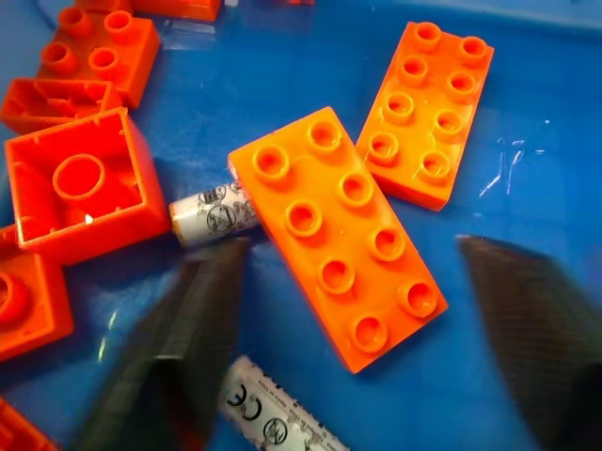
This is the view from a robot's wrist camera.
- Looking at the long orange block at (338, 235), how wide is it? Measure in centimeters. Round it.
- 3cm
- Please tell me how long the long orange block at (338, 235) is. Measure in centimeters. Round it.
- 6cm
- What's the z-distance of the long orange block at (338, 235) from the camera? Measure in centimeters. Round it.
- 10cm
